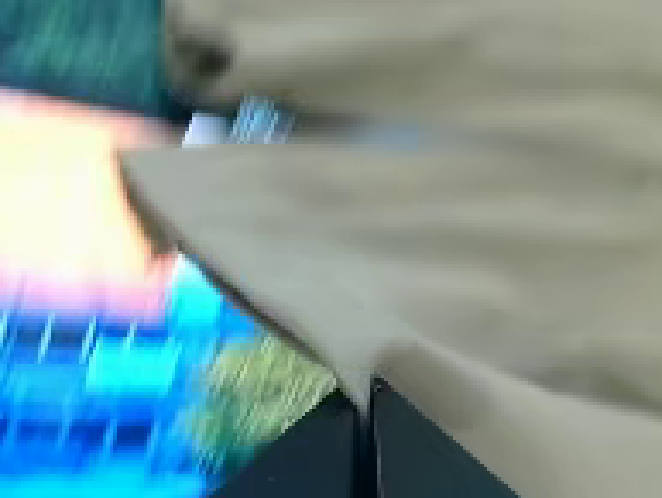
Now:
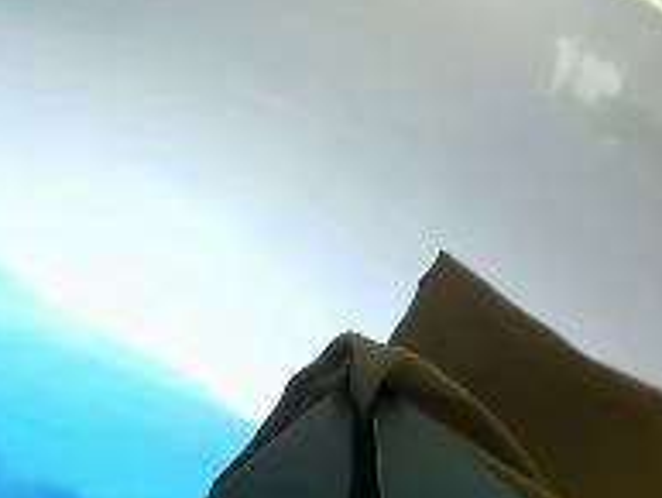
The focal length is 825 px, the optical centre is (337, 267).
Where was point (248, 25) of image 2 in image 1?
out of view
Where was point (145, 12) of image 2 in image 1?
out of view
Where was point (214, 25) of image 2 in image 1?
out of view
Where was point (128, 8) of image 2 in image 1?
out of view
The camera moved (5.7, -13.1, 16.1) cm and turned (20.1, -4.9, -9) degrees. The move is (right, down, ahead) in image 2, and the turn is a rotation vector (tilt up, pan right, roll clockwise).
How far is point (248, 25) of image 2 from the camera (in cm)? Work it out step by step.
Match in image 1: out of view, so can't triangulate
Depth ≈ 37.0 cm
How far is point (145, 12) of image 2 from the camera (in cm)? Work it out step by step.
Match in image 1: out of view, so can't triangulate
Depth ≈ 35.8 cm
